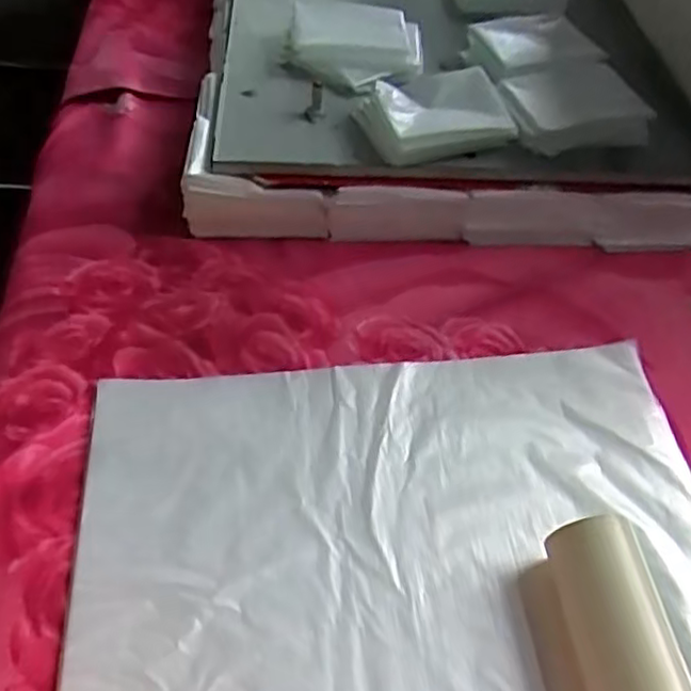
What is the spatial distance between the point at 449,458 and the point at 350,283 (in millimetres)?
128

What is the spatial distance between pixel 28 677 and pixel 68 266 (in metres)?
0.241

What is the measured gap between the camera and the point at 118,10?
614mm

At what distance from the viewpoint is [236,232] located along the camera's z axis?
45.9 cm

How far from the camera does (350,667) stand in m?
0.303

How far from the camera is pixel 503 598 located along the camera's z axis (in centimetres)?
32.5

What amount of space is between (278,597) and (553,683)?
121mm

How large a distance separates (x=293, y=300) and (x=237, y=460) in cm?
10.8

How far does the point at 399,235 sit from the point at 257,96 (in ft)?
0.462

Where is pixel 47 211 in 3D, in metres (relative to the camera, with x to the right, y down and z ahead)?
(-0.197, -0.088, 0.476)

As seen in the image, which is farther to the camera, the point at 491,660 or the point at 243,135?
the point at 243,135

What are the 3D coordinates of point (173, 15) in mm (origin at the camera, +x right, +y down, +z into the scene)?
(-147, -282, 615)

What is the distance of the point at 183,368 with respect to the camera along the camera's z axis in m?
0.396

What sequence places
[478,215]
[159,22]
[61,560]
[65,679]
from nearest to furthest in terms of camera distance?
[65,679]
[61,560]
[478,215]
[159,22]

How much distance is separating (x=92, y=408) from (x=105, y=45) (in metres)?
0.352

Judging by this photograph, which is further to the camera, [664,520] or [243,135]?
[243,135]

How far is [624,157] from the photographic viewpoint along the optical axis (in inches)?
19.01

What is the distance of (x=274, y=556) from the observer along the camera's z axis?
1.083ft

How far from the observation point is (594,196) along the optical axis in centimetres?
44.9

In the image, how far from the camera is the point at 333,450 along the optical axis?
1.197ft

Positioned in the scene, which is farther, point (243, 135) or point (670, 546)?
point (243, 135)

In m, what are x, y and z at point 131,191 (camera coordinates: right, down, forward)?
(-0.142, -0.103, 0.480)

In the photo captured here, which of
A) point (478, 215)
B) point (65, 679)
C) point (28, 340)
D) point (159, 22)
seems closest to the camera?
point (65, 679)
